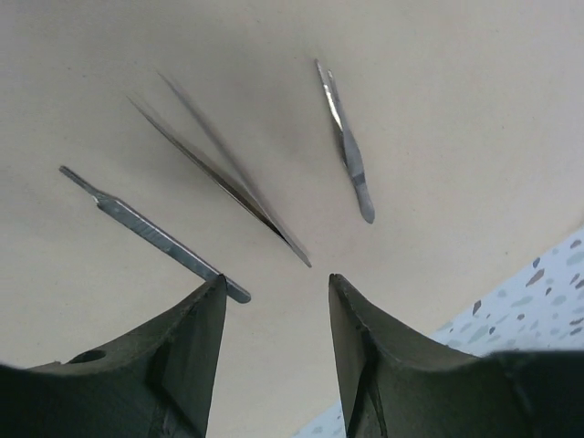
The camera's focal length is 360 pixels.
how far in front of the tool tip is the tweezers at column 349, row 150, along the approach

2.7 in

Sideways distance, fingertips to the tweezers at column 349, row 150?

1.4 in to the right

